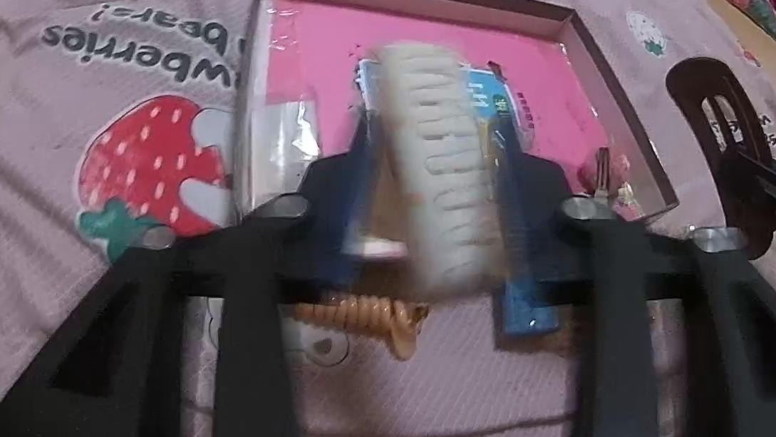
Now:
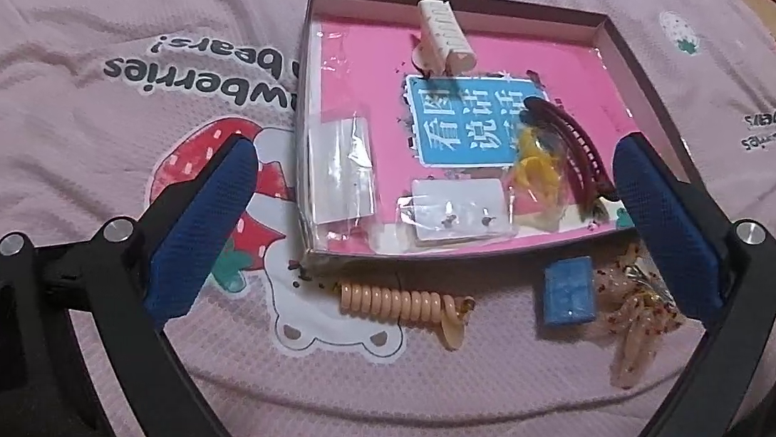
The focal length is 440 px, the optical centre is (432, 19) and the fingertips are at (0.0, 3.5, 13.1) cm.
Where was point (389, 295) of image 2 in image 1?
[335, 298]
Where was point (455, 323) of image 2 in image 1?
[407, 331]
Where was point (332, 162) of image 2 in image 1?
[275, 149]
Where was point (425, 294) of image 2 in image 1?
[374, 298]
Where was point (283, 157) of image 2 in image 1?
[223, 140]
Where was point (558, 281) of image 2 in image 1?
[519, 288]
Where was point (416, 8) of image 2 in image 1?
out of view
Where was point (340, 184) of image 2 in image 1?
[283, 173]
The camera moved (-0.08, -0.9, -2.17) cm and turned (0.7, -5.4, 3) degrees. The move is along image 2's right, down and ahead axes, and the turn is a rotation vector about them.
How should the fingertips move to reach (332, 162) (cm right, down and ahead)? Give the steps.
Same point in image 1: (275, 149)
Lens distortion: too large to triangulate
Depth by eye: about 25.4 cm
Right of the camera: about -6.1 cm
Down from the camera: about 8.8 cm
From the fingertips = (right, down, depth) - fingertips = (-6.1, 8.8, 25.4) - (0.0, 3.5, 13.1) = (-6.1, 5.3, 12.3) cm
Would the fingertips close on that exact spot? no
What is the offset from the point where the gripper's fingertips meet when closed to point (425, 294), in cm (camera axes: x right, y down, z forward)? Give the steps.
Same point in image 1: (374, 298)
Lens distortion: significant, but it mostly cancels in the depth
Without the rotation = (374, 298) rotated by (-0.7, 5.4, -3) degrees = (430, 305)
Parallax in y = 305 - 294 = 11 px
Pixels from centre = 305 - 19 = 286 px
Depth = (focal length * move down - pixels from centre * move ahead) / parallax = (440 * (-0.9) - 286 * (-2.17)) / 11 = (-396 - (-620.62)) / 11 = 224.62 / 11 = 20.4 cm
Right of the camera: about -0.4 cm
Down from the camera: about 14.8 cm
From the fingertips = (right, down, depth) - fingertips = (-0.4, 14.8, 20.4) - (0.0, 3.5, 13.1) = (-0.4, 11.3, 7.3) cm
Would the fingertips close on that exact spot? no
